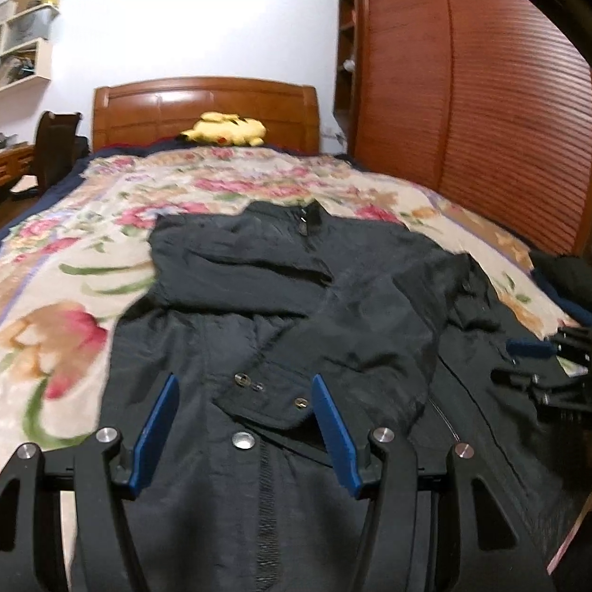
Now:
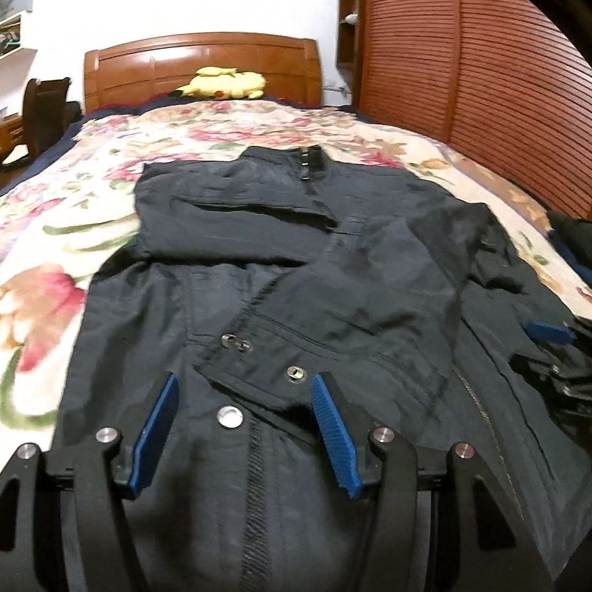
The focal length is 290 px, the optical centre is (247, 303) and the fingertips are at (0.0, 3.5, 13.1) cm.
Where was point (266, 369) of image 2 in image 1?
[276, 403]
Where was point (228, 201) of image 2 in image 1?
[236, 257]
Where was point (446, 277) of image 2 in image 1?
[425, 323]
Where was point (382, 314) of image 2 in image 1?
[369, 355]
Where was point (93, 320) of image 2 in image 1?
[121, 359]
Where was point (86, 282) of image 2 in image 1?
[109, 323]
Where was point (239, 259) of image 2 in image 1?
[247, 311]
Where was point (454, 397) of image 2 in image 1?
[429, 423]
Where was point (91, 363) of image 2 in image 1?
[124, 395]
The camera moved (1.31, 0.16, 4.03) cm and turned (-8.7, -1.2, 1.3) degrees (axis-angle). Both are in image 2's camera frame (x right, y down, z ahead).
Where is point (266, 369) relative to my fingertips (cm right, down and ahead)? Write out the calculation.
Match in image 1: (276, 403)
Lens distortion: too large to triangulate
Depth by eye ≈ 16.6 cm
Right of the camera = (x − centre x) × depth ÷ focal length = (266 − 247) × 16.6 ÷ 290 = 1.1 cm
Down from the camera = (y − centre y) × depth ÷ focal length = (369 − 303) × 16.6 ÷ 290 = 3.8 cm
Offset = (right, down, depth) − fingertips = (1.1, 3.8, 16.6) − (0.0, 3.5, 13.1) = (1.1, 0.3, 3.5) cm
Is that point where the fingertips would close? no
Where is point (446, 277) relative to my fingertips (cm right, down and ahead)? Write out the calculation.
Match in image 1: (425, 323)
Lens distortion: too large to triangulate
Depth by eye ≈ 19.0 cm
Right of the camera ≈ 15.8 cm
Down from the camera ≈ -2.1 cm
Offset = (right, down, depth) − fingertips = (15.8, -2.1, 19.0) − (0.0, 3.5, 13.1) = (15.8, -5.6, 5.9) cm
Is that point where the fingertips would close? no
